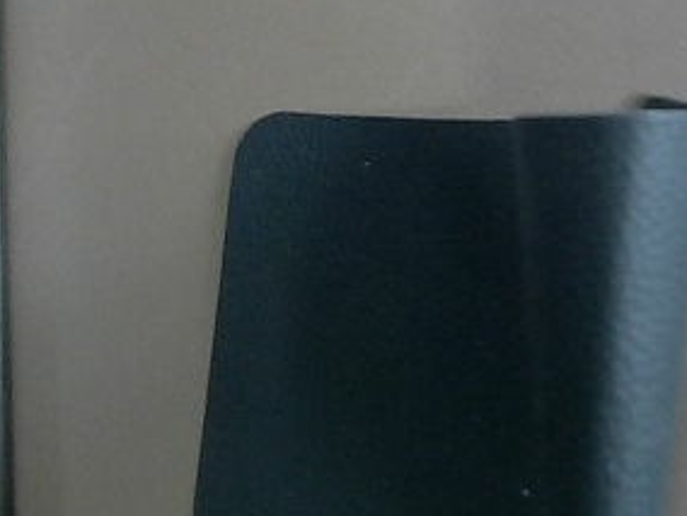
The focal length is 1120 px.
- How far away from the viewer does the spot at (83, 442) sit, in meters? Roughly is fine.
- Somewhere near 0.25 meters.
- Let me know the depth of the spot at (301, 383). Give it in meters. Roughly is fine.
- The camera is 0.22 meters from the spot at (301, 383).
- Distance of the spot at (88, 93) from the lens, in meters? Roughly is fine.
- I'd say 0.26 meters.
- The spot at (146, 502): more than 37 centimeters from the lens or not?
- No.
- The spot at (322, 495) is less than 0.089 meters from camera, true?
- No.
